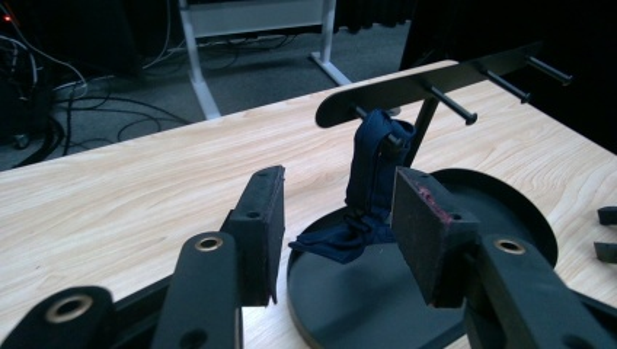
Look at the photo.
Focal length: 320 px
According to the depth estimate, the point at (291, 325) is 28.2 cm from the camera.
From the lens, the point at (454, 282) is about 7.6 cm away.
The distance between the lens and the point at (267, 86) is 171.2 cm.
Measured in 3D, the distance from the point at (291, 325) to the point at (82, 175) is 31.1 cm.
